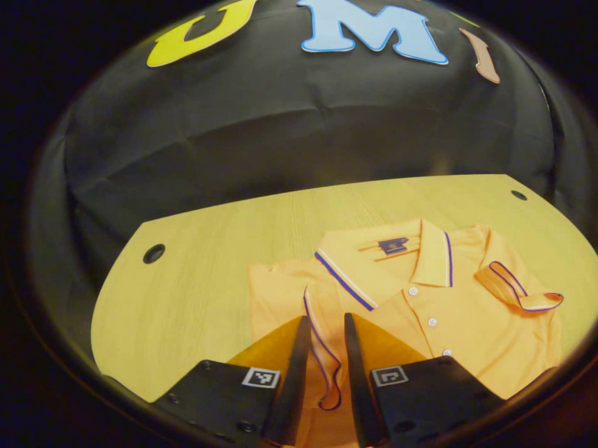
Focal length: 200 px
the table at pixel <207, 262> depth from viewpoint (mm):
253
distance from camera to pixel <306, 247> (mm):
248
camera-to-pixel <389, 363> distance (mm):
68
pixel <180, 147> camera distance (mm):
370
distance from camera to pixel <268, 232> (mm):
287
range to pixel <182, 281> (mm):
227
